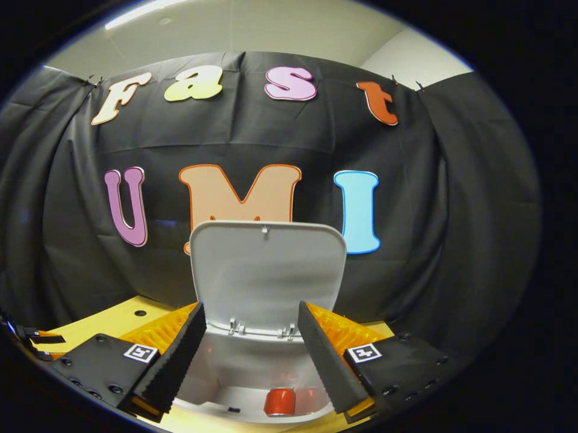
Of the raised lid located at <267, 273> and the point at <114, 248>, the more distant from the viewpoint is the point at <114, 248>.
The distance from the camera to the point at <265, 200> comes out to 0.528 m.
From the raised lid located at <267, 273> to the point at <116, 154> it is 0.688 m.
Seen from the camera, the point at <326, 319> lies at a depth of 0.116 m.
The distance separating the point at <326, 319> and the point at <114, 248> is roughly 0.785 m.
